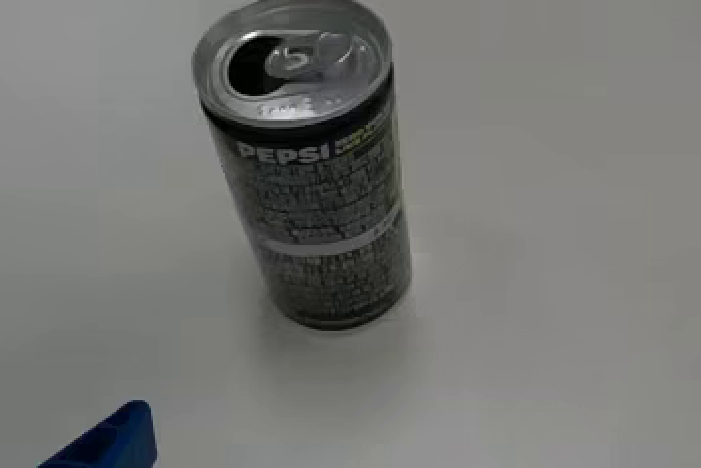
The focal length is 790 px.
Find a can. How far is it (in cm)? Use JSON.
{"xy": [303, 124], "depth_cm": 18.9}
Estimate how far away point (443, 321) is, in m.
0.265
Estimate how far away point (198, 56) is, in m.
0.203
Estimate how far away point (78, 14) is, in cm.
37.2
